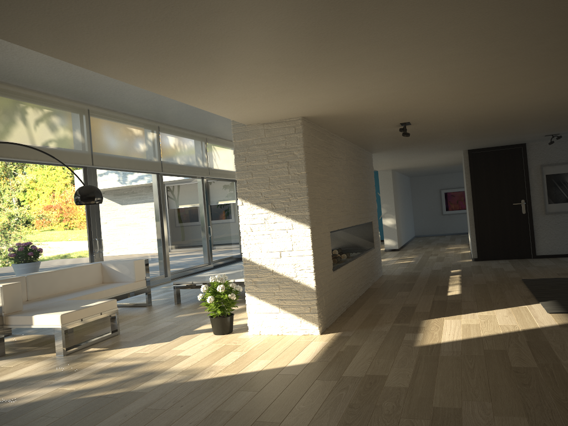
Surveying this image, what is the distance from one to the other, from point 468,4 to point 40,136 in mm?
6124

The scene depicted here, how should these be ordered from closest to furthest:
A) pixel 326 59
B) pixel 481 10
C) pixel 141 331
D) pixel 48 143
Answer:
1. pixel 481 10
2. pixel 326 59
3. pixel 141 331
4. pixel 48 143

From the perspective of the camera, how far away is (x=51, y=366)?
13.3 ft

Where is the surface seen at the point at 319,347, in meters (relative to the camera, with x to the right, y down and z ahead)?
(0.29, 1.14, 3.97)

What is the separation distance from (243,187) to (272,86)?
1470 mm

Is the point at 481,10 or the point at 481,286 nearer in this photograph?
the point at 481,10

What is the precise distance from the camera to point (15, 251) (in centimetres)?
625

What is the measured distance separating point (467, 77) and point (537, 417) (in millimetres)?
2227

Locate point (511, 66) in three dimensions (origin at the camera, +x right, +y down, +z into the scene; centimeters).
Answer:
(152, -94, 328)

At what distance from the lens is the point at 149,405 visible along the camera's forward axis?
9.88 feet

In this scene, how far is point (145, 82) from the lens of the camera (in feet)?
9.67

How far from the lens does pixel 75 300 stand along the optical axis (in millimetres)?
5234

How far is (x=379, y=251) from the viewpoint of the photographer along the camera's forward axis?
7.75 meters

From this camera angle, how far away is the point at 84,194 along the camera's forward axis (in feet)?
16.2

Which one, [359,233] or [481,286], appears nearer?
[481,286]

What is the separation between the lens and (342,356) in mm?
3667

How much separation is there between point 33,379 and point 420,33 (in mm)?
3644

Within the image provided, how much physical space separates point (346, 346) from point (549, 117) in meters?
3.77

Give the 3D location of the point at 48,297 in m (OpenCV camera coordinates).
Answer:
(-2.71, 1.04, 5.65)

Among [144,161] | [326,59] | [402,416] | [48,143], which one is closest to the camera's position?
[402,416]

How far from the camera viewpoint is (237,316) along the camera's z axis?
5.52 metres

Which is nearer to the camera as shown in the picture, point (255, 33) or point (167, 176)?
point (255, 33)

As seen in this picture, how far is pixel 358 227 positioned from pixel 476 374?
14.7 feet
